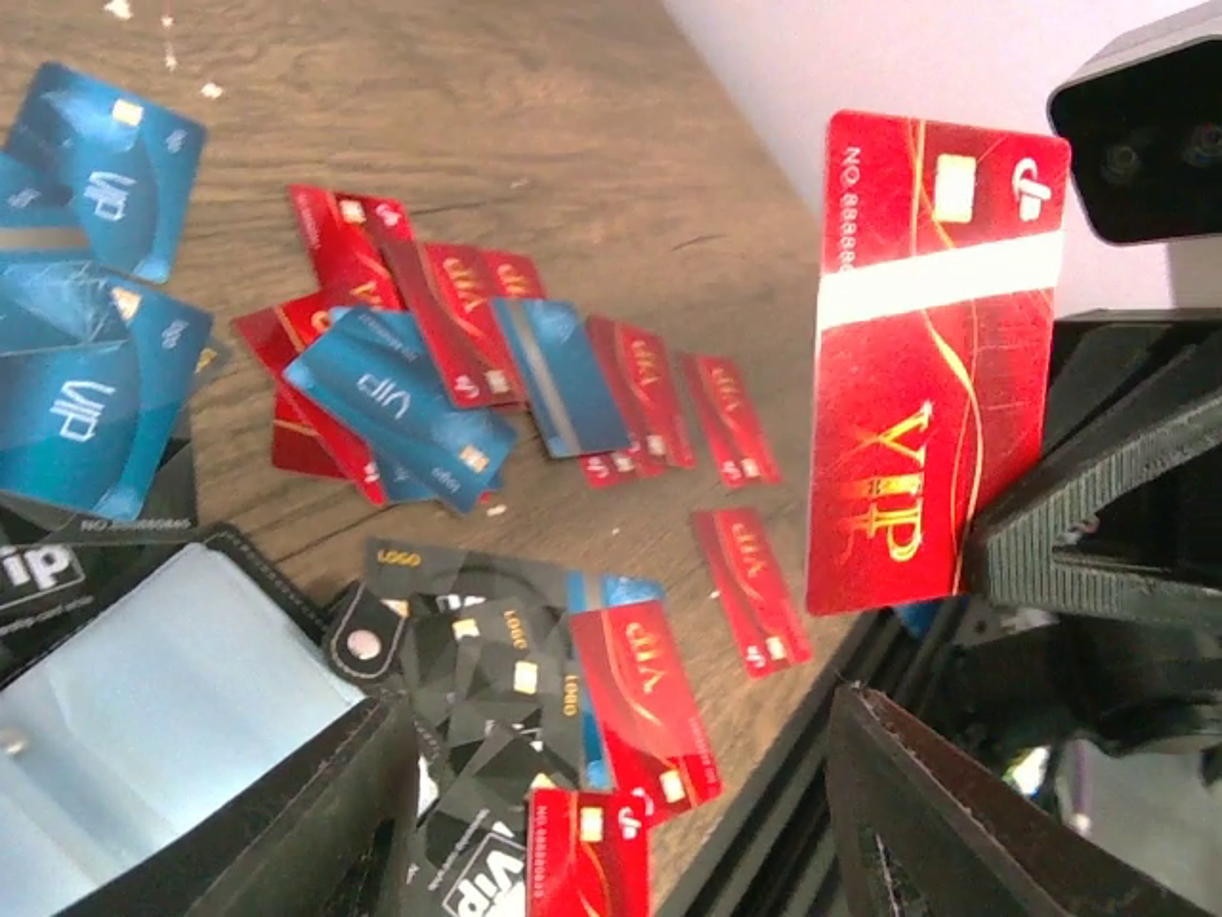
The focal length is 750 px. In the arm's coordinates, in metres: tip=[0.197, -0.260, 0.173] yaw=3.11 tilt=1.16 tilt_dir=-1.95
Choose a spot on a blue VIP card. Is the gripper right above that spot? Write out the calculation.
Blue VIP card: pixel (125, 153)
Spot straight below the gripper: (264, 867)
Error right in the picture ≈ -0.108 m
Error up in the picture ≈ 0.225 m
Picture right, in the arm's axes = (cos(yaw), sin(yaw)) = (cos(3.11), sin(3.11)) = (-1.000, 0.032)
Picture up, in the arm's axes = (-sin(yaw), cos(yaw)) = (-0.032, -1.000)
Move = error right × picture right + error up × picture up = -0.108 × (-1.000, 0.032) + 0.225 × (-0.032, -1.000) = (0.101, -0.228) m
Goal = tip + move = (0.197, -0.260) + (0.101, -0.228) = (0.298, -0.488) m
Length of the move = √(0.101² + (-0.228)²) = 0.249 m
Lined up (within 0.02 m)? 0.249 ≥ 0.02, so no
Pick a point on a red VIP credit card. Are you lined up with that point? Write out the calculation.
Red VIP credit card: pixel (944, 237)
Spot straight below the gripper: (264, 867)
Error right in the picture ≈ 0.037 m
Error up in the picture ≈ 0.080 m
Picture right, in the arm's axes = (cos(yaw), sin(yaw)) = (cos(3.11), sin(3.11)) = (-1.000, 0.032)
Picture up, in the arm's axes = (-sin(yaw), cos(yaw)) = (-0.032, -1.000)
Move = error right × picture right + error up × picture up = 0.037 × (-1.000, 0.032) + 0.080 × (-0.032, -1.000) = (-0.040, -0.079) m
Goal = tip + move = (0.197, -0.260) + (-0.040, -0.079) = (0.157, -0.339) m
Length of the move = √((-0.040)² + (-0.079)²) = 0.089 m
Lined up (within 0.02 m)? 0.089 ≥ 0.02, so no
